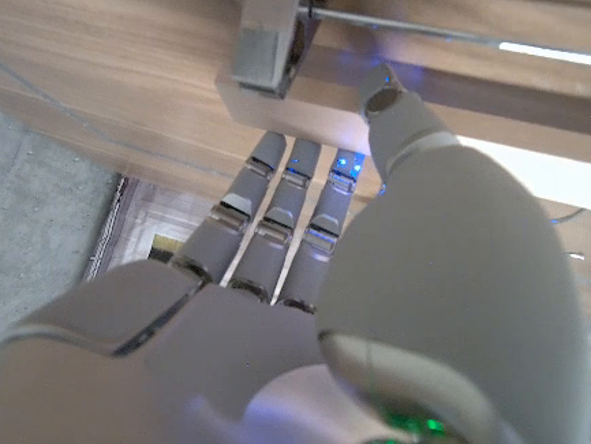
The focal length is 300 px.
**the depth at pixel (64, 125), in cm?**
roughly 46.0 cm

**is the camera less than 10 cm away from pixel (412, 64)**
no

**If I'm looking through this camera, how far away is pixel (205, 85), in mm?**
roughly 213 mm

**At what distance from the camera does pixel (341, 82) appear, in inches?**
roughly 5.0 in

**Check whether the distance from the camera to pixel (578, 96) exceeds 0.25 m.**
no

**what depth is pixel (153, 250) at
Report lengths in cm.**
roughly 69.6 cm

